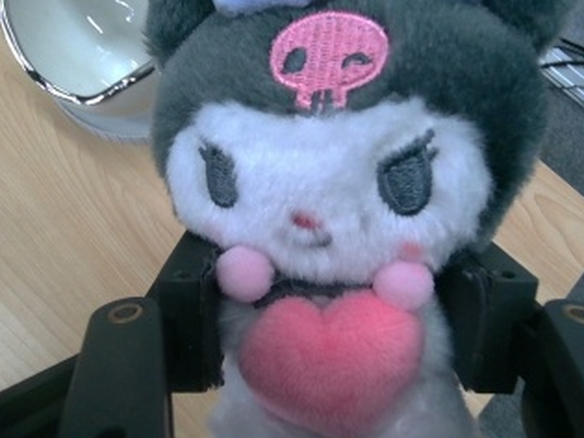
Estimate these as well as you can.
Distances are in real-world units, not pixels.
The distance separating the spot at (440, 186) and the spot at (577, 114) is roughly 1.359 m.
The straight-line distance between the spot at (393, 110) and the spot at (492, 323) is 0.042 m.
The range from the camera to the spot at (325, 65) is 0.066 m.
